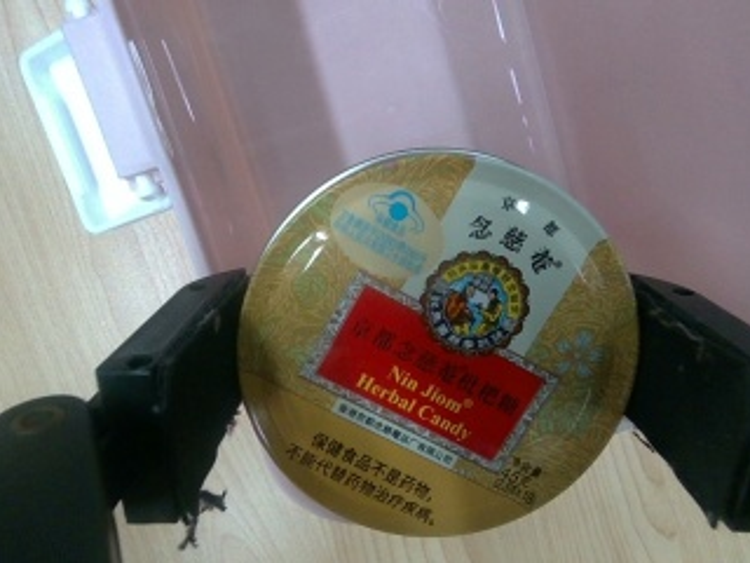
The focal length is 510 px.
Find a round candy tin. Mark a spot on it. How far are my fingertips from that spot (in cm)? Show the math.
Where the fingertips would meet: at (419, 310), depth ≈ 11.2 cm
Round candy tin: at (439, 334), depth ≈ 8.2 cm
Ahead = object depth - fingertip depth = 8.2 - 11.2 = -3.0 cm
Right of the fingertips ≈ 0.1 cm
Down from the fingertips ≈ 0.2 cm
Total distance = √(ahead² + right² + down²) = √((-3.0)² + 0.1² + 0.2²) = 3.0 cm
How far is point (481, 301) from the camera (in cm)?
8.1
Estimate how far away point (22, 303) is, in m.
0.225
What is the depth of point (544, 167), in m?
0.243
